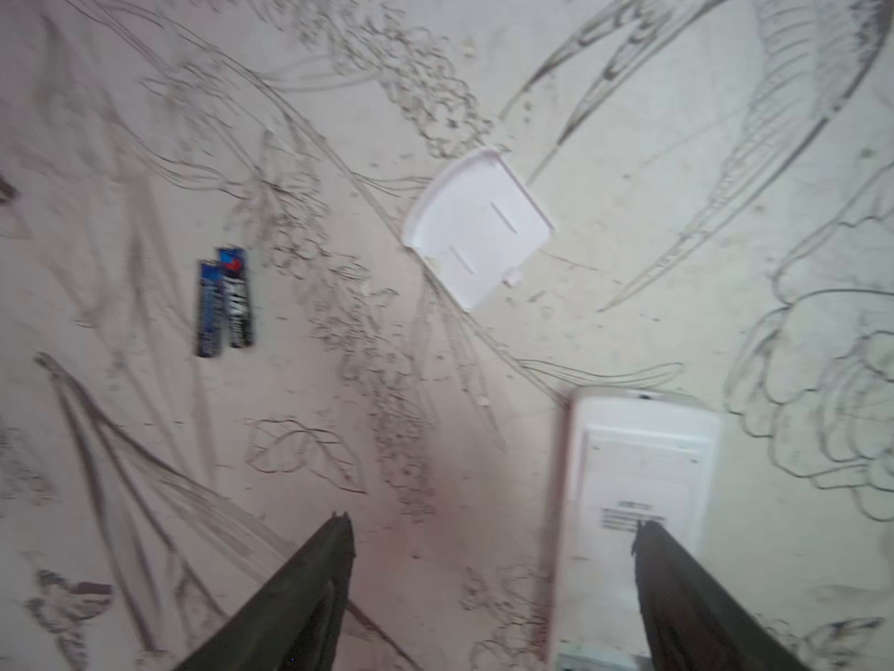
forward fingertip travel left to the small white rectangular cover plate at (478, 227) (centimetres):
9
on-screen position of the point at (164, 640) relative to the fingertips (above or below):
below
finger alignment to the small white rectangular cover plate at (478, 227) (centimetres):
left: 0, up: 5
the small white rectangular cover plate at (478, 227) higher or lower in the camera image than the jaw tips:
higher
